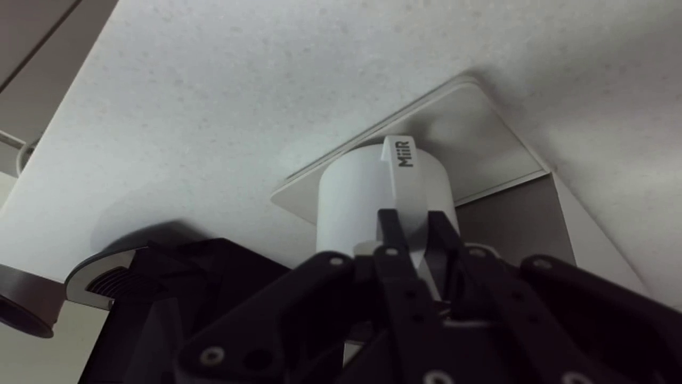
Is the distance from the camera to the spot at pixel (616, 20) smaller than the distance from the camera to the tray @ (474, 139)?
yep
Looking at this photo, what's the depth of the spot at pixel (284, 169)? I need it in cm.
31.6
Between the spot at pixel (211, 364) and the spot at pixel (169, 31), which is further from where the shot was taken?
spot at pixel (169, 31)
